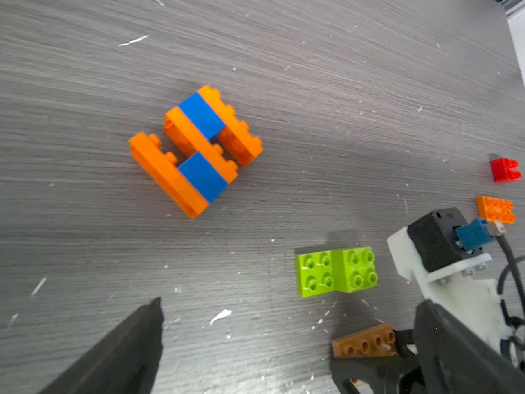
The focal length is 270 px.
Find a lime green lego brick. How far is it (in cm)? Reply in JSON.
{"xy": [355, 274], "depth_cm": 22.7}
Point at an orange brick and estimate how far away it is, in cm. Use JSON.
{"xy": [494, 208], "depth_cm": 37.9}
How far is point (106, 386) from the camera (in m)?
0.070
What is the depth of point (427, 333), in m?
0.089
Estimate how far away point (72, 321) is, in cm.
16.6
